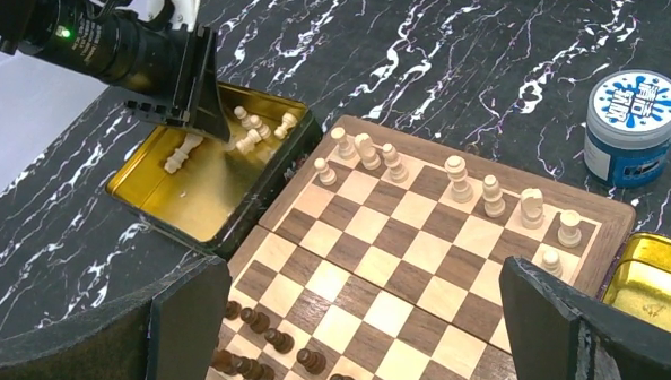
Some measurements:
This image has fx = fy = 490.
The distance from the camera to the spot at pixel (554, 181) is 380 mm.
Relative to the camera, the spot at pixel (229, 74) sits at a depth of 659 mm.
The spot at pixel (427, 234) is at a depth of 394 mm.
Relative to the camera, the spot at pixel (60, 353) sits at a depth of 78 mm.
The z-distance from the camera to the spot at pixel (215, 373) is 394 mm.
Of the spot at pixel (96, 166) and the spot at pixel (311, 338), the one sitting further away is the spot at pixel (96, 166).
